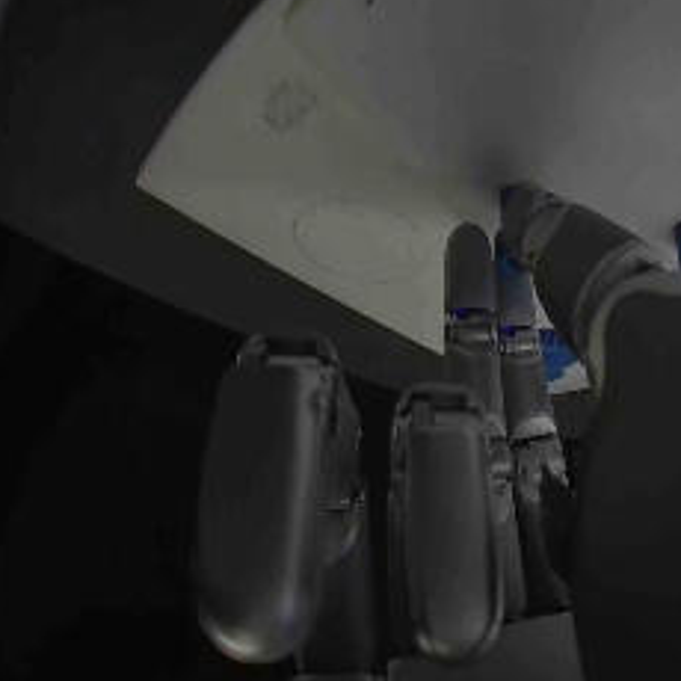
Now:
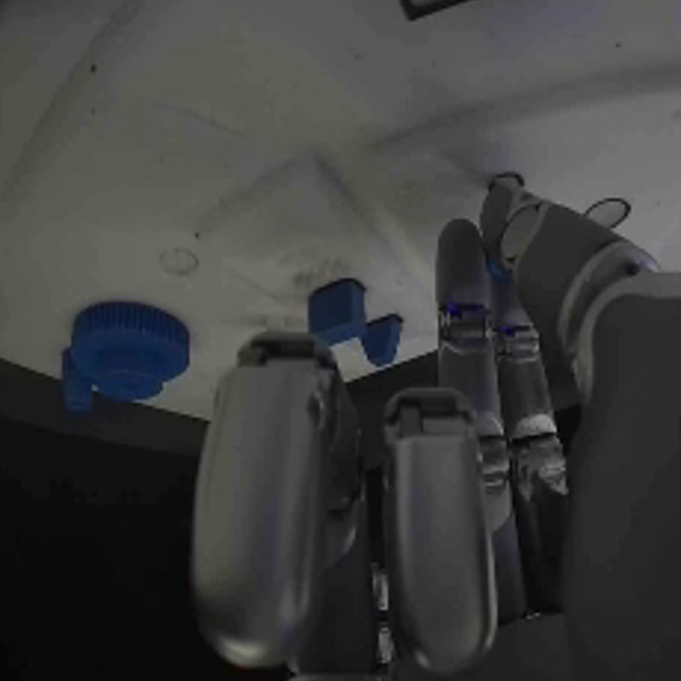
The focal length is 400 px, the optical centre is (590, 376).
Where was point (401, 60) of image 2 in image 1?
out of view
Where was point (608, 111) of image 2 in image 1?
out of view
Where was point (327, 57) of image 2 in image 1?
out of view
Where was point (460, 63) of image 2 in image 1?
out of view
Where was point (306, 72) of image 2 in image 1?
out of view
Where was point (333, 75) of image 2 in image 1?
out of view
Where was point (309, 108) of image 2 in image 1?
out of view
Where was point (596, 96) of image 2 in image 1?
out of view
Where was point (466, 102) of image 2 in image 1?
out of view
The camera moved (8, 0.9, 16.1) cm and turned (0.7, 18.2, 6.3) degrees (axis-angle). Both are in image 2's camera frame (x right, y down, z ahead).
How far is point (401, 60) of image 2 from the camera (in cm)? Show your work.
Match in image 1: out of view, so can't triangulate
Estimated depth ≈ 8.4 cm
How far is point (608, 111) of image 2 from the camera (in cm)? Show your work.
Match in image 1: out of view, so can't triangulate
Estimated depth ≈ 11.7 cm
